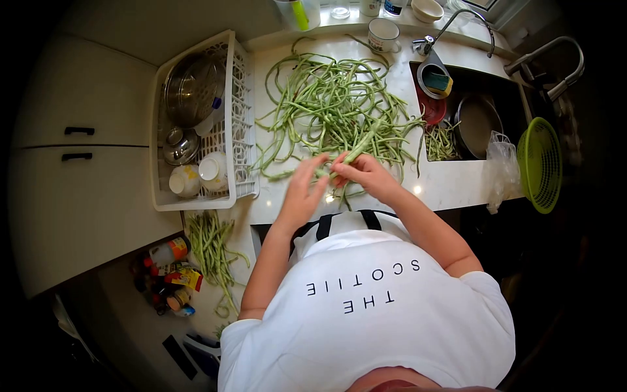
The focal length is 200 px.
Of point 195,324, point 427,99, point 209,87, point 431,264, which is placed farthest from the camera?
point 195,324

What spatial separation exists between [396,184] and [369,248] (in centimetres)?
13.7

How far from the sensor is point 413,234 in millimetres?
354

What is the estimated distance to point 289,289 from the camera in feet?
0.819

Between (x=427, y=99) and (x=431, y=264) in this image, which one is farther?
(x=427, y=99)

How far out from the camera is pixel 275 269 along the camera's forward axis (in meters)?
0.350

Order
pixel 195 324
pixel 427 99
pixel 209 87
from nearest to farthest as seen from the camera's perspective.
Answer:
pixel 209 87 → pixel 427 99 → pixel 195 324

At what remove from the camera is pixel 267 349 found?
0.601ft

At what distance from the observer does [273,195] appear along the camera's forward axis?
589 millimetres

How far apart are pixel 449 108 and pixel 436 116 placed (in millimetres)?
137

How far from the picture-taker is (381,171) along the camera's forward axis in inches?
13.53

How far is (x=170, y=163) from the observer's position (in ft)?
1.739

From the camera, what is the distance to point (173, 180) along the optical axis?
495 mm

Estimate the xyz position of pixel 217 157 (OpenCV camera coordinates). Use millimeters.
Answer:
(-263, -95, 490)

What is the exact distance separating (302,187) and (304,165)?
0.042 metres

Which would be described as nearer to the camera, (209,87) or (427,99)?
(209,87)

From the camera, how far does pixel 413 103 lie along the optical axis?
497 millimetres

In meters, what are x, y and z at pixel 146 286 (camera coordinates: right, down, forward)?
(-0.712, 0.398, 0.545)

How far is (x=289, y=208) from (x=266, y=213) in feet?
0.870

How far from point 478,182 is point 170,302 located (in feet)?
4.259

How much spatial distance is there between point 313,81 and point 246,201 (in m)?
0.425

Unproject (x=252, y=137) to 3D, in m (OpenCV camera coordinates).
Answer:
(-0.188, -0.165, 0.568)

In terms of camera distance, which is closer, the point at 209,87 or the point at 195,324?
the point at 209,87
